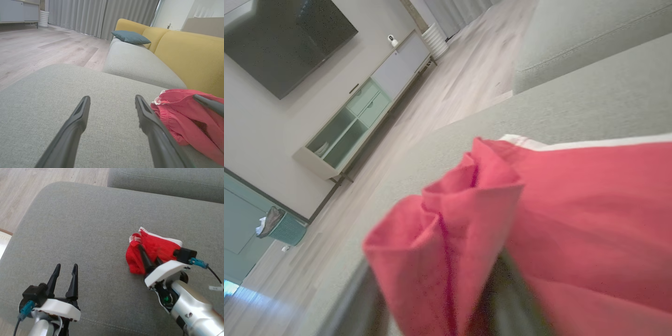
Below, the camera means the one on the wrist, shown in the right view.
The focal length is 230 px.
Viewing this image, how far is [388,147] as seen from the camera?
81.36 inches

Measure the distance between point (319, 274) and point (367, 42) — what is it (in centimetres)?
257.6

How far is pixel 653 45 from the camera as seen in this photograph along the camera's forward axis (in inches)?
9.87

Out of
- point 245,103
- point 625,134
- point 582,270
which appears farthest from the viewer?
point 245,103

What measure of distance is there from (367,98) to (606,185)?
243.1 centimetres

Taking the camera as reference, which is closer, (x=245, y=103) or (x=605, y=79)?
(x=605, y=79)

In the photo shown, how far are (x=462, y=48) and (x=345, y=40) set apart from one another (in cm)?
129.5

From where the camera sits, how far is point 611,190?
0.133 meters

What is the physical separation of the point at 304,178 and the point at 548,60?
2.200m

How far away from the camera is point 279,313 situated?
1294 millimetres

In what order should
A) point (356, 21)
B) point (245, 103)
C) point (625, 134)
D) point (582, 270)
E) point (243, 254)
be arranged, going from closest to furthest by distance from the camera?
point (582, 270) → point (625, 134) → point (245, 103) → point (243, 254) → point (356, 21)

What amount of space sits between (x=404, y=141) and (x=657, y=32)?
1.665m

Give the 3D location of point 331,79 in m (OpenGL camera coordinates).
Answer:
(-1.201, 0.917, -2.371)

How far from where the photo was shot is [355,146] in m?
2.138

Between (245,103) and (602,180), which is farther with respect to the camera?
(245,103)

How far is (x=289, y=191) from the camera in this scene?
1.935 metres

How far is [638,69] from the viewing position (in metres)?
0.232

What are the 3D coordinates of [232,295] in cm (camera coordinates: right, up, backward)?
(-241.4, -141.7, -225.4)

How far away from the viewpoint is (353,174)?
2.210 m

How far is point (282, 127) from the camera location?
1.978m

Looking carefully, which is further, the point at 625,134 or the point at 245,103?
the point at 245,103

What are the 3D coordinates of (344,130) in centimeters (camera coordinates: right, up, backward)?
(-96.1, 34.7, -210.9)

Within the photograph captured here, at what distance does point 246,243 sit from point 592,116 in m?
3.222
